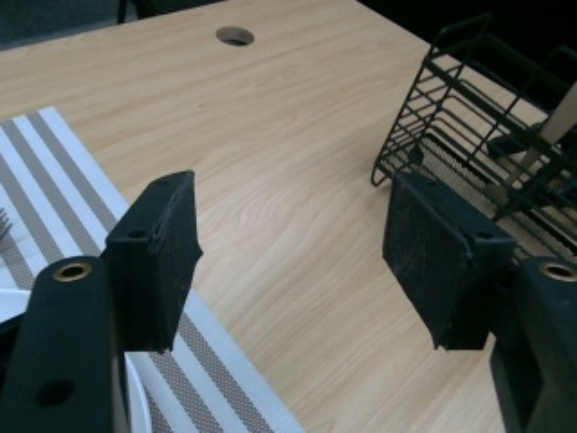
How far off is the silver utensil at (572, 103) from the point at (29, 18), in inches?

Looks like 80 inches.

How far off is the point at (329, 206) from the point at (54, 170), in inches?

Looks like 9 inches.

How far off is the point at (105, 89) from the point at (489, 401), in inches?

Looks like 17 inches.

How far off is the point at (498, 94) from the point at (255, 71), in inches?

Looks like 13 inches.

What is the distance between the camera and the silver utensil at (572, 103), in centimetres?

Close to 20 centimetres.

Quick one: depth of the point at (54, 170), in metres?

The depth is 0.32 metres.

